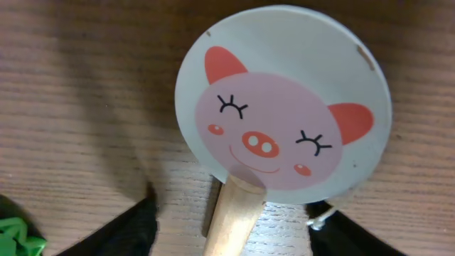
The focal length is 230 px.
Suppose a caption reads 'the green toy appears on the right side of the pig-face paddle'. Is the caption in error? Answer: yes
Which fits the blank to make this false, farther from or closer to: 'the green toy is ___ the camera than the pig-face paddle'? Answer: closer to
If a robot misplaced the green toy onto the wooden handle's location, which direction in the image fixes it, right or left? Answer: left
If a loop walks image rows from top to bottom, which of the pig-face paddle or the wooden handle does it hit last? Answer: the wooden handle
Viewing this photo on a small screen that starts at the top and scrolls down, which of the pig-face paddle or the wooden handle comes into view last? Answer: the wooden handle
